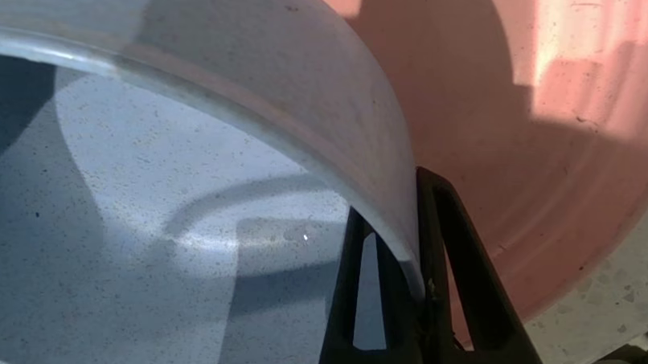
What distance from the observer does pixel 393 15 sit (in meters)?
0.148

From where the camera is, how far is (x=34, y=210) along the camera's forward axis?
0.167 metres

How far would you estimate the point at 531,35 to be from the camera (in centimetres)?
13.4

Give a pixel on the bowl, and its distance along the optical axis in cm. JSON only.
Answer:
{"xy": [87, 239], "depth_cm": 17.7}

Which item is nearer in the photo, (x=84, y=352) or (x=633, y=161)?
(x=633, y=161)

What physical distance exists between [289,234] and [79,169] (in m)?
0.070

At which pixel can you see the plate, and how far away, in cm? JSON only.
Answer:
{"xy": [570, 79], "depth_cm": 13.0}

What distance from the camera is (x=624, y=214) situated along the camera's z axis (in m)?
0.120

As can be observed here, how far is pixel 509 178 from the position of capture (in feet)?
0.467

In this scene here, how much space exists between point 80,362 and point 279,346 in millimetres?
63

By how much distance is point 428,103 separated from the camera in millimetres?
149

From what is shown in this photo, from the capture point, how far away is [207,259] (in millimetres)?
186

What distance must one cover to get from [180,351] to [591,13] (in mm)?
156

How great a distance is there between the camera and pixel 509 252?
0.141 meters

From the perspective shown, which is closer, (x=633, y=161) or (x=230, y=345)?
(x=633, y=161)

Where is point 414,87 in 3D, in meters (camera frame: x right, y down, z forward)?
(0.026, -0.027, 0.150)

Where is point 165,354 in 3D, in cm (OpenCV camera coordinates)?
(-5.2, 5.7, 17.3)

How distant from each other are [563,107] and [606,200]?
27 millimetres
